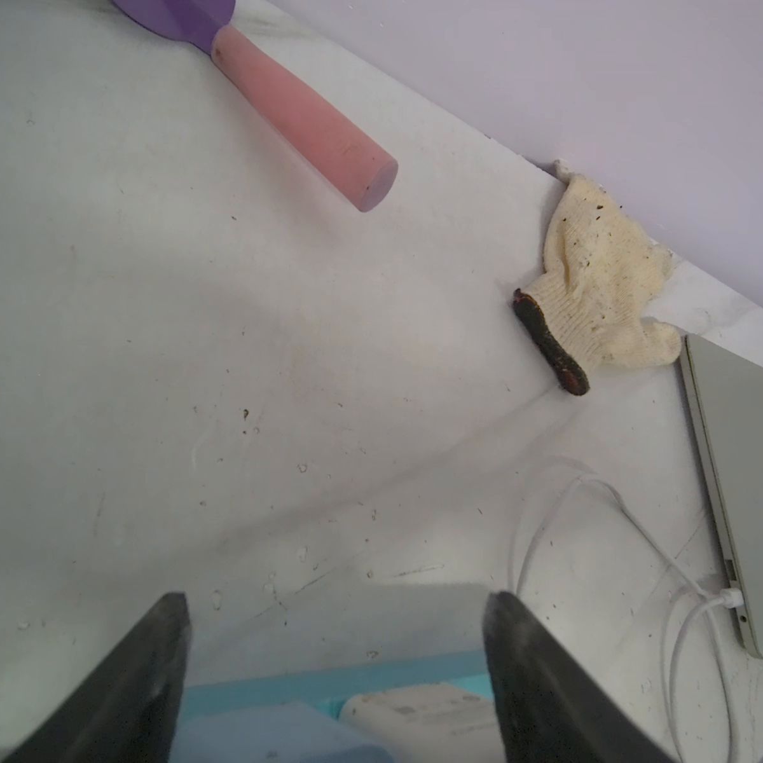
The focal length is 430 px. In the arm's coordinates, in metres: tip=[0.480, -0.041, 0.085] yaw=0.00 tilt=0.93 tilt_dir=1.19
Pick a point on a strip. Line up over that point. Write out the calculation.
Strip: at (263, 687)
Spot straight below the gripper: (257, 595)
Gap right in the image: about 0.004 m
Gap up in the image: about -0.027 m
Image right, in the arm's axes = (cos(yaw), sin(yaw)) = (cos(0.00), sin(0.00)) = (1.000, 0.000)
Image up, in the arm's axes = (-sin(yaw), cos(yaw)) = (0.000, 1.000)
Move = gap right * image right + gap up * image up = 0.004 * (1.000, 0.000) + (-0.027) * (0.000, 1.000) = (0.004, -0.027) m
Goal = tip + move = (0.480, -0.041) + (0.004, -0.027) = (0.484, -0.068) m
Distance to move = sqrt(0.004^2 + (-0.027)^2) = 0.027 m
Lined up before the move (within 0.02 m)? 0.027 >= 0.02, so no
